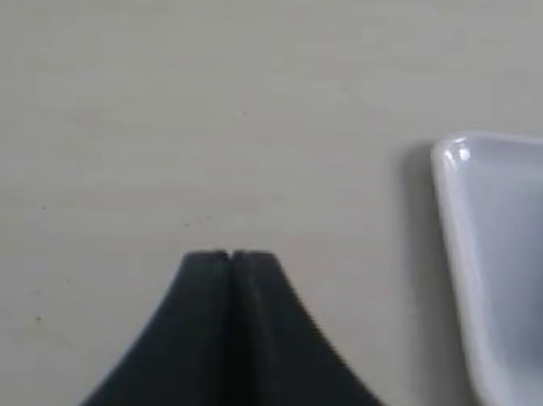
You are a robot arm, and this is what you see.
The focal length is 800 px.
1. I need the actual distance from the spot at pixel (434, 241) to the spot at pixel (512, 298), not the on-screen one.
That's roughly 4.4 centimeters.
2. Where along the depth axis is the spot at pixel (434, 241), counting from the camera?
About 39.4 centimeters.
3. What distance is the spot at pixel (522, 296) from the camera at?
Around 37.2 centimeters.
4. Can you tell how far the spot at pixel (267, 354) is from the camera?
8.9 centimeters from the camera.
